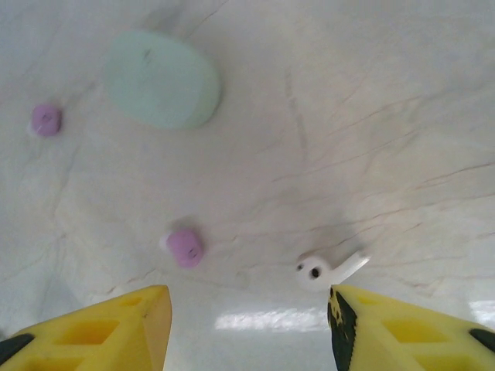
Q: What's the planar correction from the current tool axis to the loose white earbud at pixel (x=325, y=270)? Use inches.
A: right: 1.4 inches and down: 0.9 inches
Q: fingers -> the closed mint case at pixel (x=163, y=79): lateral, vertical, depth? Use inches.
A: left: 1.5 inches, up: 2.2 inches and forward: 2.9 inches
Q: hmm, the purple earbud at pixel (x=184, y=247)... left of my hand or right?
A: left
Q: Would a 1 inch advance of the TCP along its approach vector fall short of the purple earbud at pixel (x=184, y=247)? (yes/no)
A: yes
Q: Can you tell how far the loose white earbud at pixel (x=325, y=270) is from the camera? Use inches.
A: approx. 5.4 inches
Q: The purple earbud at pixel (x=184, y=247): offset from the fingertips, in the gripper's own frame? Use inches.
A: left: 1.3 inches, down: 1.1 inches and forward: 2.4 inches
